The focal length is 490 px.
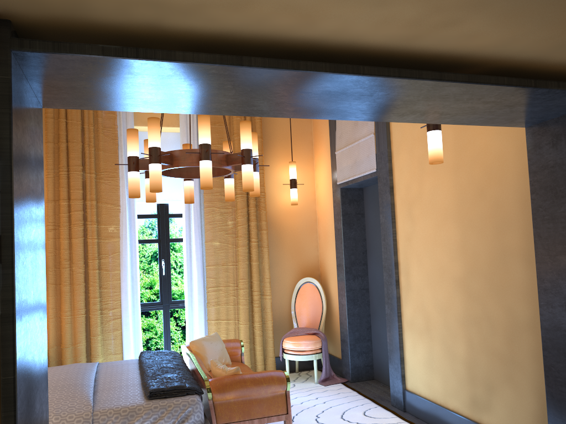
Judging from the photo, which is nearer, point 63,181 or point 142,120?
point 63,181

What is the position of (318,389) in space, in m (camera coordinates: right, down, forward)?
(0.38, 1.76, 5.16)

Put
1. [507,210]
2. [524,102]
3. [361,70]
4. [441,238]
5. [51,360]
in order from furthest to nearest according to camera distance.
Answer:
1. [51,360]
2. [441,238]
3. [507,210]
4. [524,102]
5. [361,70]

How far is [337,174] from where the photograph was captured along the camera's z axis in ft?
18.1

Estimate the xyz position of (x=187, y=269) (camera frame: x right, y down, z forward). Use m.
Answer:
(-1.10, 0.54, 5.63)

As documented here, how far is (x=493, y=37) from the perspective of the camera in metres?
1.71

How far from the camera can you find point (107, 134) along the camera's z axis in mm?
5393

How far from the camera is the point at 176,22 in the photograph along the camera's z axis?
1489 mm

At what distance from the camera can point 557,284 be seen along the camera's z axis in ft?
8.39

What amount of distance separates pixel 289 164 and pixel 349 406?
2853mm

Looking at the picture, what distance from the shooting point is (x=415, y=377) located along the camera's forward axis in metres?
4.24

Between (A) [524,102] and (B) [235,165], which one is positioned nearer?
(A) [524,102]

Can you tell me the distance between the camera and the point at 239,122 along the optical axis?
229 inches

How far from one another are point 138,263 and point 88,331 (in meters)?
0.88

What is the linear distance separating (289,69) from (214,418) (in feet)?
8.64

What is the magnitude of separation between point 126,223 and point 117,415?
8.74 feet

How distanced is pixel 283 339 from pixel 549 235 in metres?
3.50

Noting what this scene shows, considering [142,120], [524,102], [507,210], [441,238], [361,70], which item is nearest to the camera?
[361,70]

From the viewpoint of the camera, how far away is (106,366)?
4.30 m

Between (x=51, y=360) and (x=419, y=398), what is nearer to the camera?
(x=419, y=398)

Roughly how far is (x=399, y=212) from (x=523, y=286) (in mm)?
1497

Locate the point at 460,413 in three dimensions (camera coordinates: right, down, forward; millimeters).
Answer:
(1331, 1441, 3682)

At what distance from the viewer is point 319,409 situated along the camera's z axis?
14.8 ft
